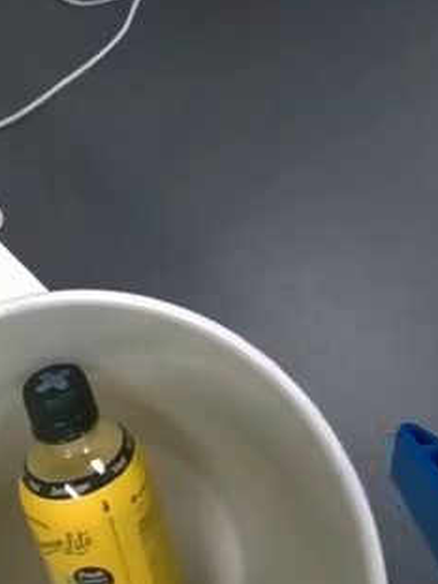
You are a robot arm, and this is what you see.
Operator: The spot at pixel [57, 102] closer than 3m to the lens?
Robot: Yes
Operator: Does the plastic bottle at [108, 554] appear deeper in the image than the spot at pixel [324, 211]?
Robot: No
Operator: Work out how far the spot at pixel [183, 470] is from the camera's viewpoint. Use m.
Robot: Around 0.45m
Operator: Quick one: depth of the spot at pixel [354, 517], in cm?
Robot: Around 27cm
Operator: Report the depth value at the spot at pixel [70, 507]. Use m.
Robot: Around 0.32m
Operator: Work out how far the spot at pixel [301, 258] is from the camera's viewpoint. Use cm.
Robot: Around 133cm
